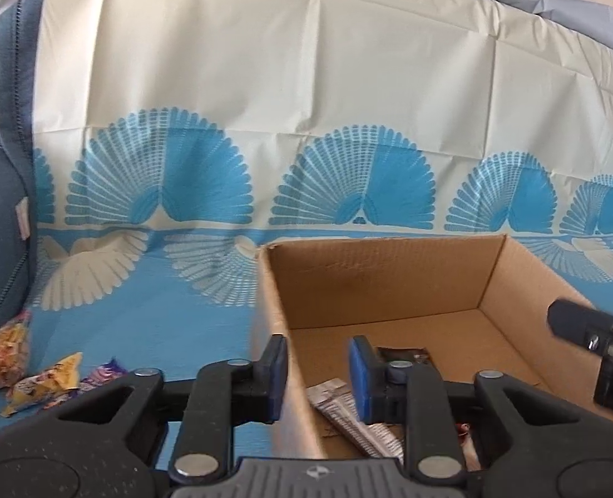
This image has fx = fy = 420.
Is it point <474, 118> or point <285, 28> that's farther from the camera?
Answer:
Point <474, 118>.
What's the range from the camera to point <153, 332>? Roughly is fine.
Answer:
About 43 centimeters.
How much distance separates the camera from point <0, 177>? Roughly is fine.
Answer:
About 42 centimeters.
